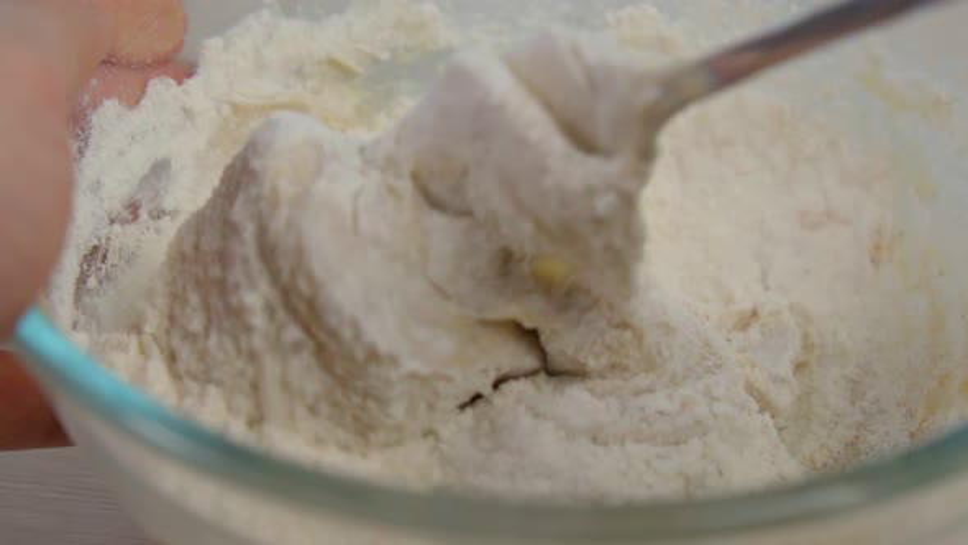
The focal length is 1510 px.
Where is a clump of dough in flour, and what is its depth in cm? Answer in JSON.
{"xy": [417, 253], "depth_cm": 26.3}
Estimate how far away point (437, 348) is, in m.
0.26
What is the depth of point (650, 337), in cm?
27.6
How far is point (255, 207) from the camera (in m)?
0.26
